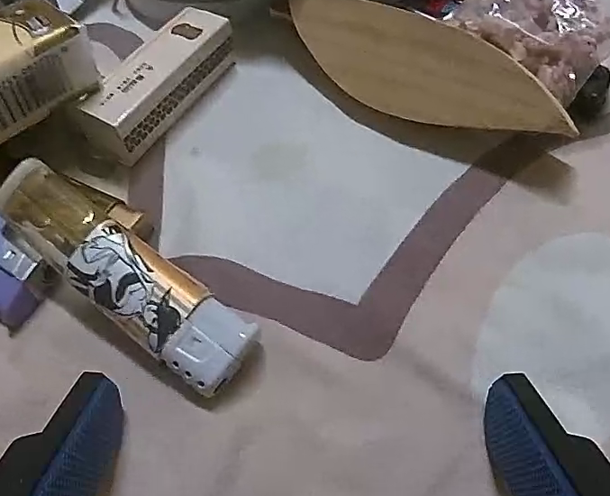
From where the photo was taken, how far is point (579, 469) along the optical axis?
79 millimetres

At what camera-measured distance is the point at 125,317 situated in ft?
0.391

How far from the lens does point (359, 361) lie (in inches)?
4.87

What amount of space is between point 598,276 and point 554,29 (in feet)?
0.246

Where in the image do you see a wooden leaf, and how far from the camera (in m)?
(428,63), 0.149 m

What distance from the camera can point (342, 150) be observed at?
16.0cm

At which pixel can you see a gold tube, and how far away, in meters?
[122, 270], 0.122 meters

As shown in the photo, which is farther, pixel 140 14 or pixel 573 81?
pixel 140 14

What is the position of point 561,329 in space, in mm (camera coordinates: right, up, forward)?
(62, -20, 124)

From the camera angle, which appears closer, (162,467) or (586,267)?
(162,467)

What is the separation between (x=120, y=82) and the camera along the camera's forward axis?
0.508ft

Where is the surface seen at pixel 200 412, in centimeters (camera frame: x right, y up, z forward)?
(-2.3, -3.6, 11.8)

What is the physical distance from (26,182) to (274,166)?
0.235ft

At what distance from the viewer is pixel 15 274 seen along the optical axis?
0.425 ft

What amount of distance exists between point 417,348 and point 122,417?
6.9cm

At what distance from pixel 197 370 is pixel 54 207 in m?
0.061

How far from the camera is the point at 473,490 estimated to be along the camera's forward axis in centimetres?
10.6

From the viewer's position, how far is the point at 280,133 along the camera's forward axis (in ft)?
0.542

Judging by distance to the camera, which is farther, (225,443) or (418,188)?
(418,188)
